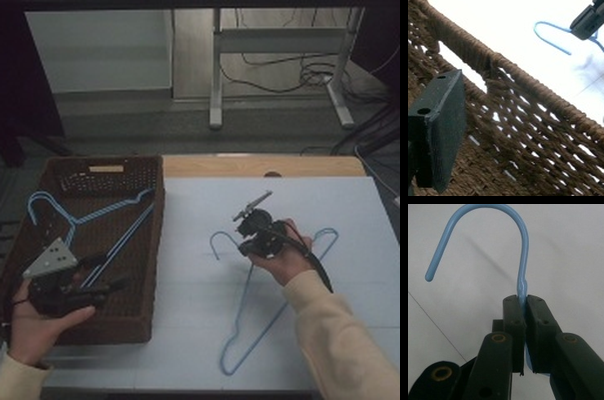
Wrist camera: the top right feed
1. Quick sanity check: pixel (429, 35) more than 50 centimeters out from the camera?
no
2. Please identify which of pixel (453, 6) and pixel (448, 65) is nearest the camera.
pixel (448, 65)
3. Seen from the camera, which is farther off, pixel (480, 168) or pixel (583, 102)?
pixel (583, 102)
